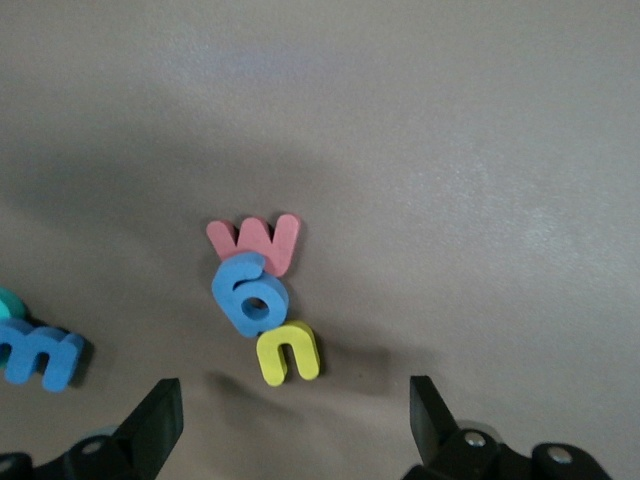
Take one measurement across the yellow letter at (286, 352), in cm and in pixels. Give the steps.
Physical size ≈ 2.4 cm
Opposite edges: (258, 357), (316, 347)
Size in pixels = √((316 - 258)² + (357 - 347)²) = 59 px
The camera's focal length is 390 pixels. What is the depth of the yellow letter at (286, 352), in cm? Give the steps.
Depth = focal length · physical size / size in pixels = 390 · 2.4 / 59 = 15.9 cm
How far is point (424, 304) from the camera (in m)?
0.159
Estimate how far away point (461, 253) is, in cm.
15.5
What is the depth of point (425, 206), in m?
0.154
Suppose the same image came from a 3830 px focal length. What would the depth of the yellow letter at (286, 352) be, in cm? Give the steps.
Depth = focal length · physical size / size in pixels = 3830 · 2.4 / 59 = 155.8 cm
